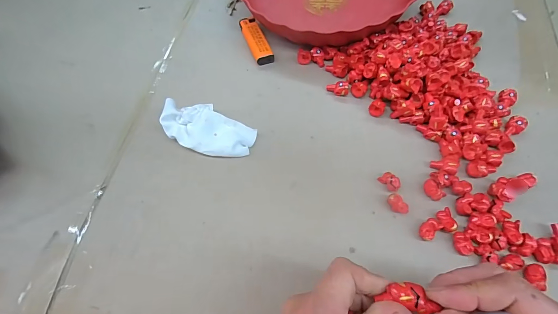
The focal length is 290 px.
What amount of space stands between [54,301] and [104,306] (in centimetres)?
4.9

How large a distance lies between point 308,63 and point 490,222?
25.7 centimetres

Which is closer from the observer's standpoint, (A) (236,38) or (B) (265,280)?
(B) (265,280)

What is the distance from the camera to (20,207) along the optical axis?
30.1 cm

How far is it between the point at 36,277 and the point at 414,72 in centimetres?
42.3

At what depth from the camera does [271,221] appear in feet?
0.929

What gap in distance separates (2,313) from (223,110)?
0.907ft

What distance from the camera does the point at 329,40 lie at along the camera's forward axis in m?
0.350

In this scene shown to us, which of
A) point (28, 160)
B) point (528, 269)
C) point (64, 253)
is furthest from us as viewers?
point (28, 160)

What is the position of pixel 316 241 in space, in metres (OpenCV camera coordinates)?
(0.035, 0.079, 0.275)

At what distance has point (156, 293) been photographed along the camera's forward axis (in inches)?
10.37

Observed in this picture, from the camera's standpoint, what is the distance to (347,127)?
1.074ft

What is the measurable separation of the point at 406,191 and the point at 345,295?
150 millimetres

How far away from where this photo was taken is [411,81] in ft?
1.016

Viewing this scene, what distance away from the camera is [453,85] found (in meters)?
0.325

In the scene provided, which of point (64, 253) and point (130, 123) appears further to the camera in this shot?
point (130, 123)

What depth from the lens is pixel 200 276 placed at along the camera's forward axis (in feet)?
0.877

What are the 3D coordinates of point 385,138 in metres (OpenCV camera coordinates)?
(0.117, -0.020, 0.322)

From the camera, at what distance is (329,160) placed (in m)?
0.311

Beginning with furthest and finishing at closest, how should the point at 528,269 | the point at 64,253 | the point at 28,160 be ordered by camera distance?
the point at 28,160 > the point at 64,253 > the point at 528,269

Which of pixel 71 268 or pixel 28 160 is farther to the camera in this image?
pixel 28 160

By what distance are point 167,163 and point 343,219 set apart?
19.1 centimetres

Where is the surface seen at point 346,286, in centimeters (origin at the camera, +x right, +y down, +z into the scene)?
(4.2, 8.1, 18.5)
